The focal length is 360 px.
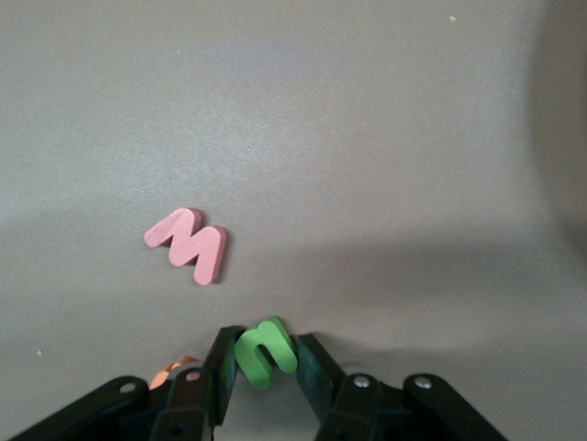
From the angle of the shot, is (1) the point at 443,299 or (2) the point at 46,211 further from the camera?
(2) the point at 46,211

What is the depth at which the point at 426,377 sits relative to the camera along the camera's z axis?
110 millimetres

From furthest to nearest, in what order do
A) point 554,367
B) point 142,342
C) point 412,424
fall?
point 142,342, point 554,367, point 412,424

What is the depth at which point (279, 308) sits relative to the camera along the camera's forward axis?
0.16 metres

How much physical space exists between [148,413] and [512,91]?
175mm

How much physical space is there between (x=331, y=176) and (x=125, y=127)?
98 mm

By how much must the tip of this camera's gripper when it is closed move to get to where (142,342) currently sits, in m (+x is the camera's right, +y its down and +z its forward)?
(-0.060, -0.004, 0.000)

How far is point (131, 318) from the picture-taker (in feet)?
0.54

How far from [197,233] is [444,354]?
0.380 feet

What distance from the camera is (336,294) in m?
0.15

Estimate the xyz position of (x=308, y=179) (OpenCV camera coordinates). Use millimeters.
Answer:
(6, -18, 153)

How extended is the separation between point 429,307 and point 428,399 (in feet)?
0.18

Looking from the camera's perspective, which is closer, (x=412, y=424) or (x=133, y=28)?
(x=412, y=424)

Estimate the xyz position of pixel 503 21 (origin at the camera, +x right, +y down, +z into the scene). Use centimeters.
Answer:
(8.3, -8.0, 14.1)

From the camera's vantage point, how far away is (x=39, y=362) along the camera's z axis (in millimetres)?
171

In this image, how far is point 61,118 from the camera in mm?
166

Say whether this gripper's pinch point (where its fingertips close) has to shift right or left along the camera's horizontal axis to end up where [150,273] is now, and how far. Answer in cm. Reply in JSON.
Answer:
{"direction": "left", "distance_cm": 5.6}

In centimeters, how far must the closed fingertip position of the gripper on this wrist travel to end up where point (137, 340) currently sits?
6.3

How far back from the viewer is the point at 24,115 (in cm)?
16.9

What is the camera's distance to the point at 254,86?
15.5 cm

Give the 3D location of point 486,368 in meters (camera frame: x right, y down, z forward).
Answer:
(0.079, 0.061, 0.146)

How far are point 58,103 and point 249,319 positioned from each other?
0.14 m

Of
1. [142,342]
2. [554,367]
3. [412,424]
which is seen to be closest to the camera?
[412,424]

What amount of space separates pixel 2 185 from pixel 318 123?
0.511ft

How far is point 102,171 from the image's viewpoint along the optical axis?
16.4 cm

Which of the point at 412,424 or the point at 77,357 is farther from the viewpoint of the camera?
the point at 77,357

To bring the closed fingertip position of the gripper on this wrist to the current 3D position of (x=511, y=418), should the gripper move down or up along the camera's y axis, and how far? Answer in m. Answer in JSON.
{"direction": "down", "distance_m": 0.021}
